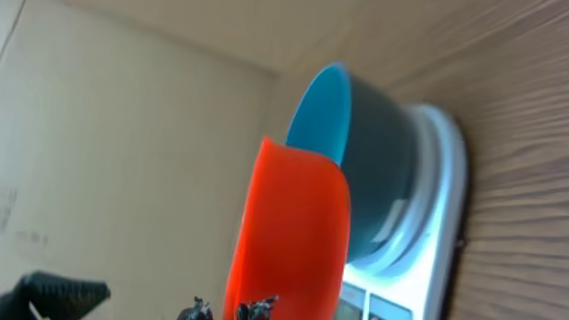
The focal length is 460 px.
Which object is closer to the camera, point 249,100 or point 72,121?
point 72,121

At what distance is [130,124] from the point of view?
1068 millimetres

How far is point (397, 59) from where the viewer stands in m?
0.519

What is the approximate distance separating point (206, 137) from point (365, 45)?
0.585m

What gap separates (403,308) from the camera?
334 millimetres

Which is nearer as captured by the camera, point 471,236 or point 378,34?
point 471,236

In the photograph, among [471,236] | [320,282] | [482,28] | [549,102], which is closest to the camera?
[320,282]

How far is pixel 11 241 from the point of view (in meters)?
1.011

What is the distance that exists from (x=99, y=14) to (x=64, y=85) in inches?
7.20

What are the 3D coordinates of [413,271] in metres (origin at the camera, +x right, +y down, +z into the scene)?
(0.090, 0.079, 0.333)

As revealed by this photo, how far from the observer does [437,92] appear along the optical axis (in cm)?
42.1

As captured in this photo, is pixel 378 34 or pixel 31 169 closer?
pixel 378 34

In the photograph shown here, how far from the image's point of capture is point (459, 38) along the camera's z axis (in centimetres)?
41.3

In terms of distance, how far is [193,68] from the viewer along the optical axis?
3.591 ft

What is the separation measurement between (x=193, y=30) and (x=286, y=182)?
3.064 feet

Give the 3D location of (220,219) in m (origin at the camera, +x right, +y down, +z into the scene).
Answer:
(-0.164, 0.151, 1.153)

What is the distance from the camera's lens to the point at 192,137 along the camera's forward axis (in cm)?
111.3

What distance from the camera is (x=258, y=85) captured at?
1145mm

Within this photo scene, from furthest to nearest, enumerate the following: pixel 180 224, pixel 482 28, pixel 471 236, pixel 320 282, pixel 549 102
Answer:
1. pixel 180 224
2. pixel 482 28
3. pixel 471 236
4. pixel 549 102
5. pixel 320 282

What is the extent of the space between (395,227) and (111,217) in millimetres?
896

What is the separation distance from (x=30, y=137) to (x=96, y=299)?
741mm

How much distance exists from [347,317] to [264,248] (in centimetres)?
32.4

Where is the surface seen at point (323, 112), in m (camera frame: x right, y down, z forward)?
(0.035, -0.044, 0.433)
